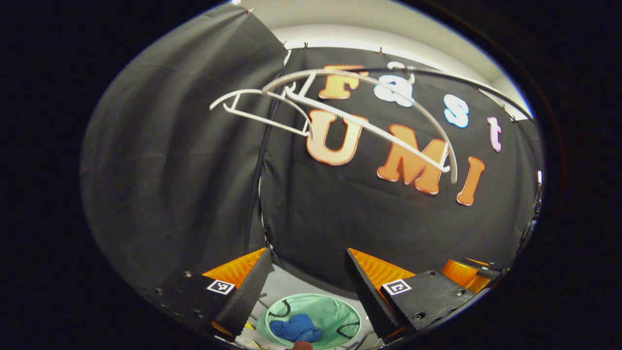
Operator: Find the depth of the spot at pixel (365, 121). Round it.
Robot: 71 centimetres
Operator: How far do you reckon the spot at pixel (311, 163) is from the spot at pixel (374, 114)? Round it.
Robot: 45 centimetres
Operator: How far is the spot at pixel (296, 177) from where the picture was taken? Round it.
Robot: 89 centimetres
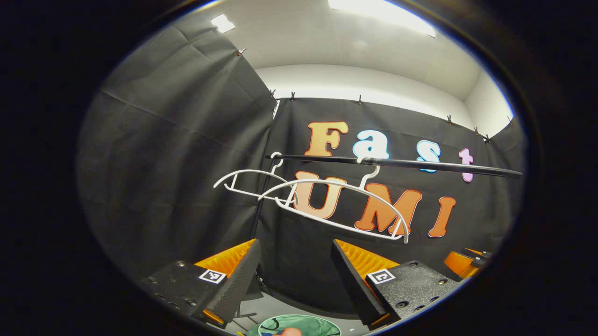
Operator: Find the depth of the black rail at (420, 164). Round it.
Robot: 25 centimetres
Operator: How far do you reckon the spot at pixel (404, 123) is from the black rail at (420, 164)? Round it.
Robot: 82 centimetres
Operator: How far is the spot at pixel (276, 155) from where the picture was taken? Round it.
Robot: 57 centimetres
